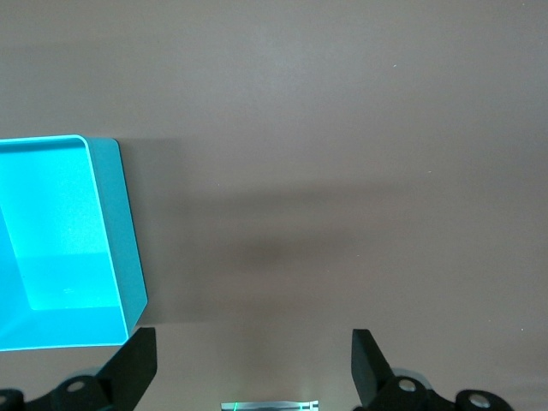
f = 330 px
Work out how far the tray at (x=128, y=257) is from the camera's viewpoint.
53.1 cm
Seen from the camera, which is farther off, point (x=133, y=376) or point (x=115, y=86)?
point (x=115, y=86)
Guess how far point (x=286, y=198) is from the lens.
54.5 cm
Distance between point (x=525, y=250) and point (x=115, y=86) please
72.2 cm
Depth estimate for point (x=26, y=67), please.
49.8 cm
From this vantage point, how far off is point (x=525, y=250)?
56.3 cm
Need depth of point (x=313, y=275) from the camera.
58.4 cm
